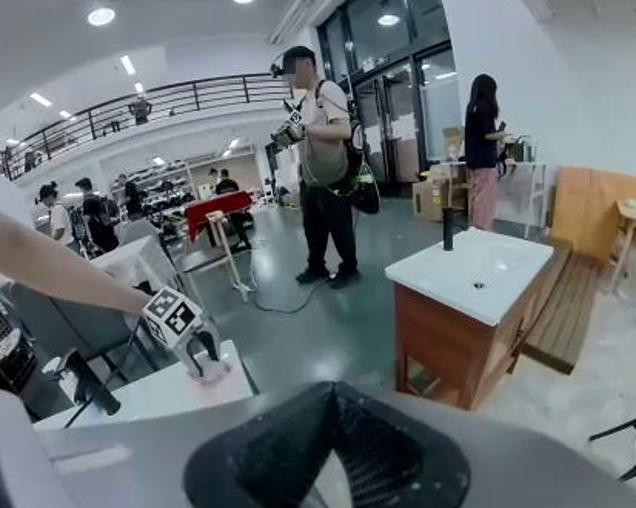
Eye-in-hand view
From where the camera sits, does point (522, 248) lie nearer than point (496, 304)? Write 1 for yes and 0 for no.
0
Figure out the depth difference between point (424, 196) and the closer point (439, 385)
188.3cm
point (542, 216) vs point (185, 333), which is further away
point (542, 216)
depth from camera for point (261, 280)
211.3cm
